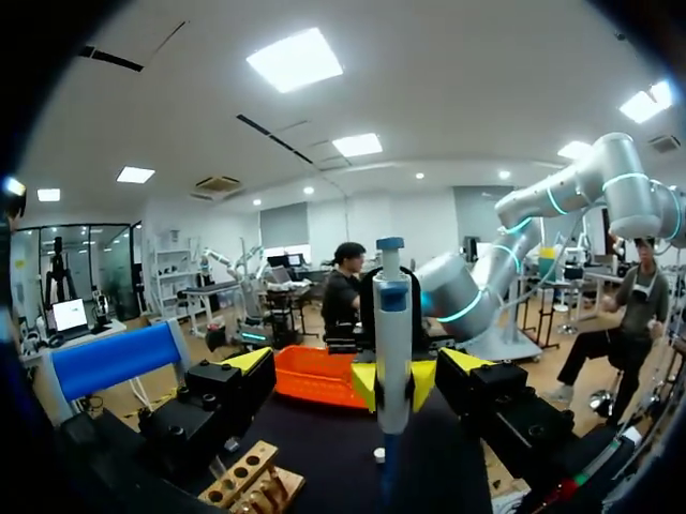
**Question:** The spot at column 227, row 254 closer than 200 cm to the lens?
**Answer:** Nope.

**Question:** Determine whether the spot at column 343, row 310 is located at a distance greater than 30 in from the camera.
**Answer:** Yep.

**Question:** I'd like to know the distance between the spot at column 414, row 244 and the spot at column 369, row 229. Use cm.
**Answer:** 112.7 cm.

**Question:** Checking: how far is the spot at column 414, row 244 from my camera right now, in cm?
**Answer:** 516.4 cm.

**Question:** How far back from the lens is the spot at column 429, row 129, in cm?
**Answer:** 242.0 cm.

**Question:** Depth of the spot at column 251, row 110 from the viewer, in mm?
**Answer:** 1704 mm.

